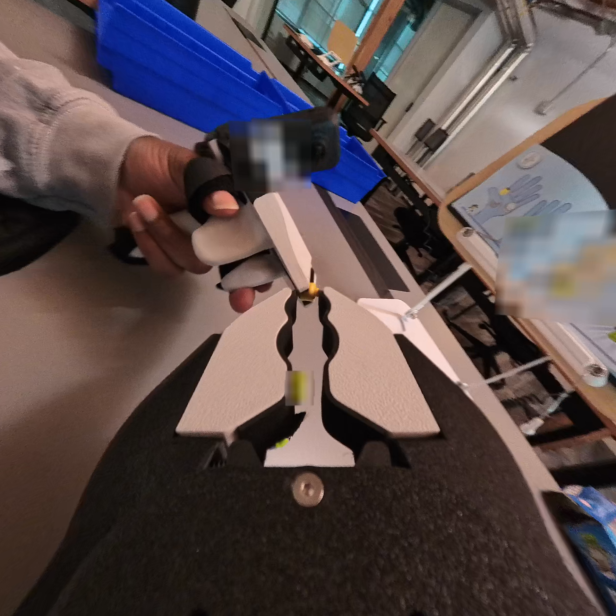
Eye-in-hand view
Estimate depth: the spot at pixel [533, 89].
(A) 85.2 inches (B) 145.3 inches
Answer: B
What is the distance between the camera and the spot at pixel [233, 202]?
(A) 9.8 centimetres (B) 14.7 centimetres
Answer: B
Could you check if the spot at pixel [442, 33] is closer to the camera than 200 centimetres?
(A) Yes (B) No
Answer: B
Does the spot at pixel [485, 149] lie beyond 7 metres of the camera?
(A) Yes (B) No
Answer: B
